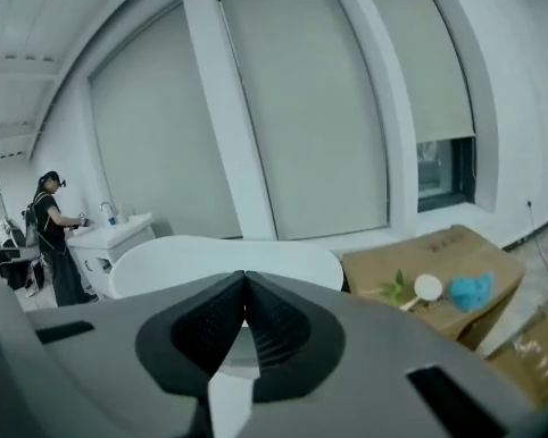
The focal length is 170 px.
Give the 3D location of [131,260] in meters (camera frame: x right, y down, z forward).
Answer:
(-0.909, 0.310, 0.901)

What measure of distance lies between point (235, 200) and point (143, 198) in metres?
1.031

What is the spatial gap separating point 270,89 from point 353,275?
43.90 inches

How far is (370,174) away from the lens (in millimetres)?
1041

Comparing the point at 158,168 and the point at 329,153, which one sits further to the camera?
the point at 158,168

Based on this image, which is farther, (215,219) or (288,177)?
(215,219)

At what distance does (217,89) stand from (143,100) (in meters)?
0.785

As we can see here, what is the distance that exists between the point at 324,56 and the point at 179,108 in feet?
3.527

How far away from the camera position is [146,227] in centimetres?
122.4

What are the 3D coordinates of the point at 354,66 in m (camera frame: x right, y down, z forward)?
(0.535, -0.893, 0.778)

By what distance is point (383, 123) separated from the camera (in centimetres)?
88.0

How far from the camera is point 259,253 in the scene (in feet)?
3.783

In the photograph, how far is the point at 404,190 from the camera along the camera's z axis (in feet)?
2.951

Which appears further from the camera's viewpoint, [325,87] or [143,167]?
[143,167]

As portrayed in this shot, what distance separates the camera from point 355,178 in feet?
3.489

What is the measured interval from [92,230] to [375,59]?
8.832 ft

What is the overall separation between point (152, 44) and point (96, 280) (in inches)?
87.84

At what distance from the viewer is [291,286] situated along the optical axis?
96 millimetres

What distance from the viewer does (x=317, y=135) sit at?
98.2 cm

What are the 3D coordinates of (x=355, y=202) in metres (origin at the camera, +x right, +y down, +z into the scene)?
(0.544, -0.098, 1.125)

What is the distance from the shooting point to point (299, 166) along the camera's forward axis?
3.518ft
